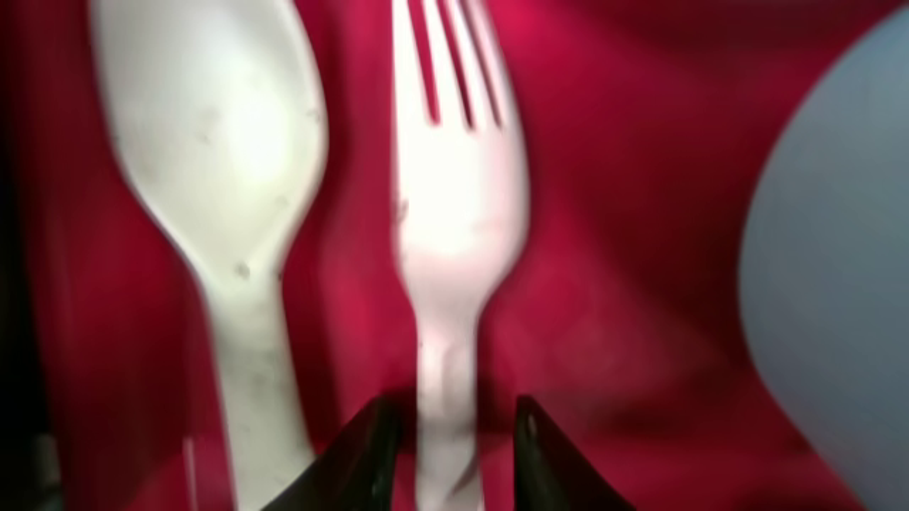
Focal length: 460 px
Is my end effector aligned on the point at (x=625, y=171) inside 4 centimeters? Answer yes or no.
no

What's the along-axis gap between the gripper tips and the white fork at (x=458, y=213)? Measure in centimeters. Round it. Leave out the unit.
1

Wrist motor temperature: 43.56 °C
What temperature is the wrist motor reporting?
The wrist motor is reporting 43.56 °C.

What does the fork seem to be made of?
It looks like it is made of white plastic.

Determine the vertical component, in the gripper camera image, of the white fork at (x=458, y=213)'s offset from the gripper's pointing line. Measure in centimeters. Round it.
up 4

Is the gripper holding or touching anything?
Its dark tips are on either side of the white fork's handle, but they don't appear to be gripping it.

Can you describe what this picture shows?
A close-up of a white fork and a white spoon lying on a dark red surface, with part of a rounded pale blue-grey object on the right and two dark gripper tips at the bottom.

